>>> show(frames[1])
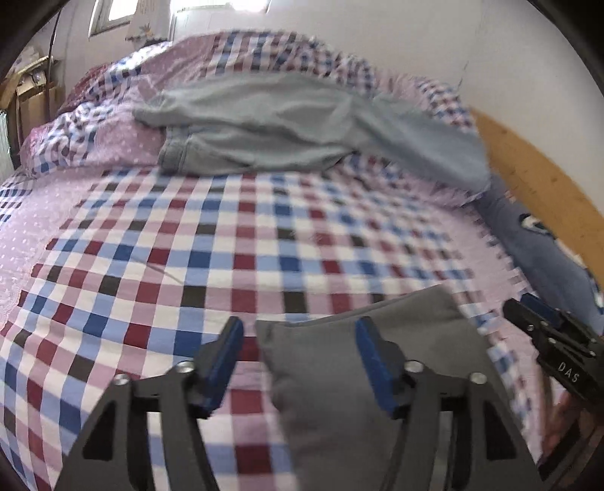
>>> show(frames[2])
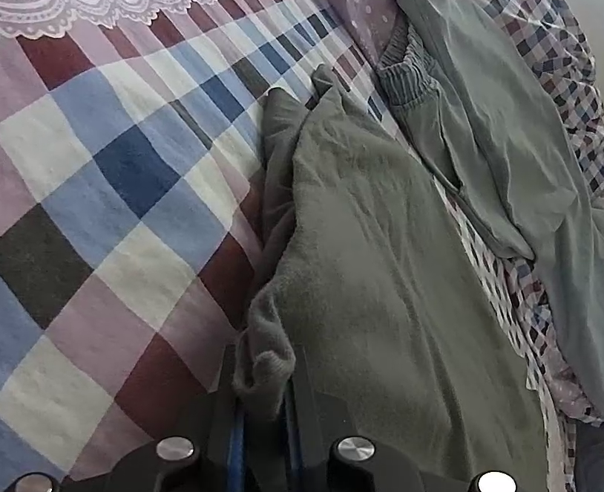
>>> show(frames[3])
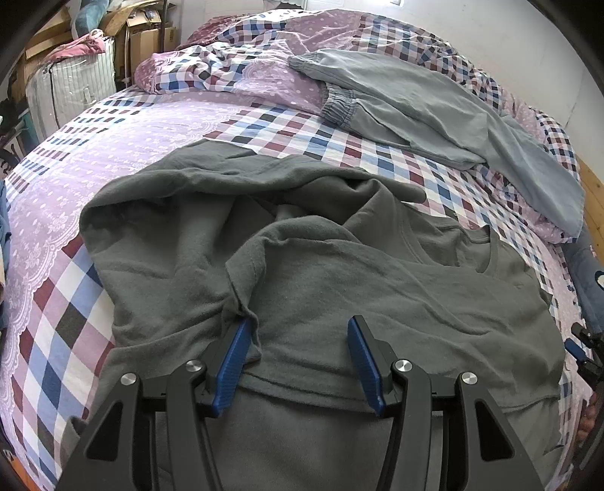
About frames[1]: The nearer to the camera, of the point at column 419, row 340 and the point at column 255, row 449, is the point at column 255, row 449.
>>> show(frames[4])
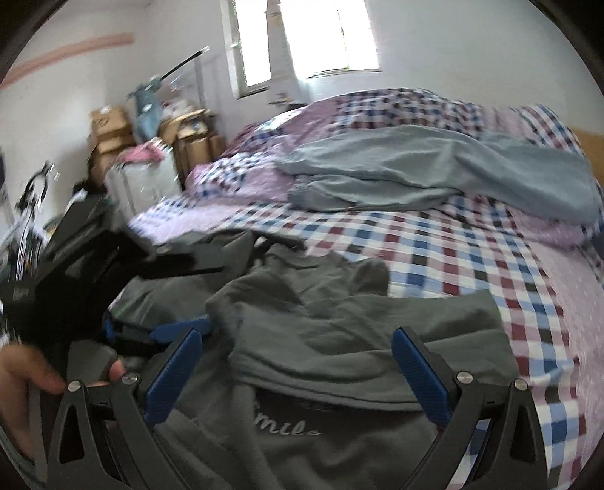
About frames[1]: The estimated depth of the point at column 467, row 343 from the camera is eight inches.
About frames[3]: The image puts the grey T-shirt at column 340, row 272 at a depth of six inches.
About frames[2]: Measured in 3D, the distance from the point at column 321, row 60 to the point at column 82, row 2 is ten inches.
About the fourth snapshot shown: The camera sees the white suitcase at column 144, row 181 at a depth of forty-two inches.
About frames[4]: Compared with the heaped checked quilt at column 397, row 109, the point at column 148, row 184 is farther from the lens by twenty inches.
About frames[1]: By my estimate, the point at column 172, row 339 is seven inches from the camera.
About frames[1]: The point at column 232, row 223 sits eleven inches from the camera.
